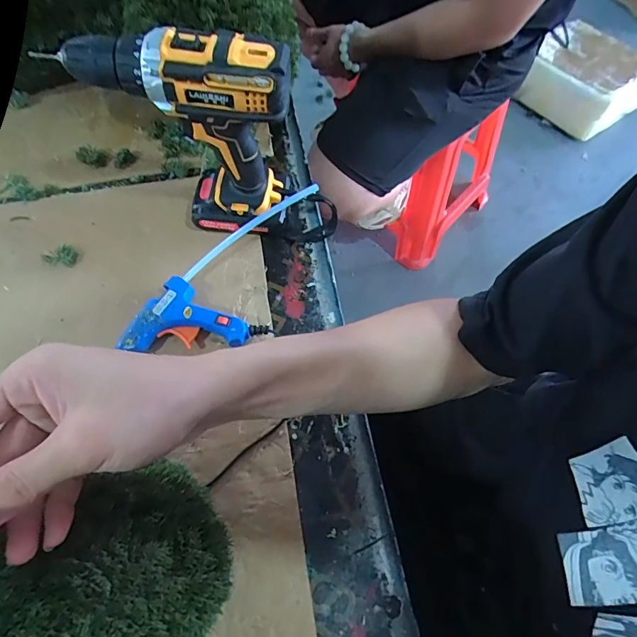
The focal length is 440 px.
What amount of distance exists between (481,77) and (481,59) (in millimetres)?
36

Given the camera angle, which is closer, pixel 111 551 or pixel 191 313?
pixel 111 551

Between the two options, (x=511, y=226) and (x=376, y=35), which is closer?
(x=376, y=35)

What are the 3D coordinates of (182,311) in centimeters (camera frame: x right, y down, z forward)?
(-14.0, -0.8, 45.4)

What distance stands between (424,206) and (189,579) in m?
1.14

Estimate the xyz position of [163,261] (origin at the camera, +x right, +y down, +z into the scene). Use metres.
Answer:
(-0.184, -0.068, 0.523)

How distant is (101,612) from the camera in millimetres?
226

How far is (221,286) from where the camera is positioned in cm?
49.7

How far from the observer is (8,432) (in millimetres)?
231

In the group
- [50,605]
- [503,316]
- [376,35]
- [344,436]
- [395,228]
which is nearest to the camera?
[50,605]

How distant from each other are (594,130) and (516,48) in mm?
878

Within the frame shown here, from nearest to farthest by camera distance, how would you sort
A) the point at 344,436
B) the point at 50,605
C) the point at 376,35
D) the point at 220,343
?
the point at 50,605, the point at 344,436, the point at 220,343, the point at 376,35

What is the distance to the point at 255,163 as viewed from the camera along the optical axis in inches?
18.04

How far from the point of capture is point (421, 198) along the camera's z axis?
120.5 centimetres

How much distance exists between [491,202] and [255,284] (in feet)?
3.90

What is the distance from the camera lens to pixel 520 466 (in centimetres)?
43.0

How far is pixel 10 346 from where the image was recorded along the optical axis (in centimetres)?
46.8

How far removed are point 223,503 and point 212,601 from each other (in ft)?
0.41

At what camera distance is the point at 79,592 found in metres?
0.22

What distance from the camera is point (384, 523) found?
39.1 centimetres

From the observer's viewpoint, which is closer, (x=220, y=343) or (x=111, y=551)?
(x=111, y=551)

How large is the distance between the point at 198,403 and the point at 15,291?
38.9cm

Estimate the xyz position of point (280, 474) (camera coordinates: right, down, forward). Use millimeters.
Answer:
(-35, 144, 407)
